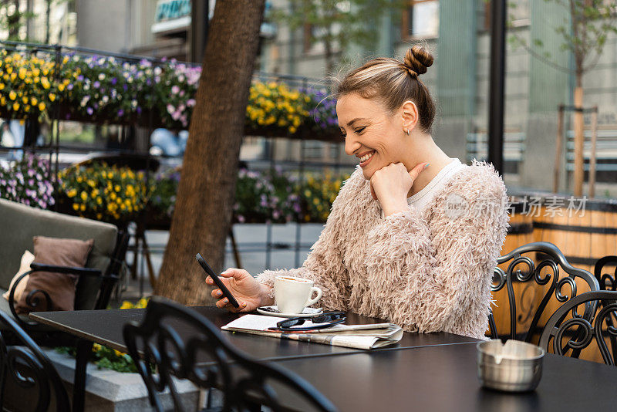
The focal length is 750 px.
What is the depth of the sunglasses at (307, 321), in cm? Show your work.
Edge pixels: (269, 329), (346, 317)
Physical size ≈ 19.9 cm
Size in pixels = sqrt((346 - 269)^2 + (329 - 317)^2) = 78 px
Depth = focal length * physical size / size in pixels = 750 * 19.9 / 78 = 191.3 cm
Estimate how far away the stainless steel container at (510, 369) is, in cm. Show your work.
Edge pixels: (477, 365), (543, 365)
Physical size ≈ 12.4 cm
Size in pixels = 543 - 477 = 66 px
Depth = focal length * physical size / size in pixels = 750 * 12.4 / 66 = 140.9 cm
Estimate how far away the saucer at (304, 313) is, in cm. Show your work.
Edge pixels: (255, 310), (322, 313)
Physical size ≈ 18.4 cm
Size in pixels = sqrt((322 - 255)^2 + (313 - 310)^2) = 67 px
Depth = focal length * physical size / size in pixels = 750 * 18.4 / 67 = 206.0 cm
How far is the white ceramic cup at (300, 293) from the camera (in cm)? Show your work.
Edge pixels: (274, 295), (321, 295)
Physical size ≈ 12.9 cm
Size in pixels = 321 - 274 = 47 px
Depth = focal length * physical size / size in pixels = 750 * 12.9 / 47 = 205.9 cm
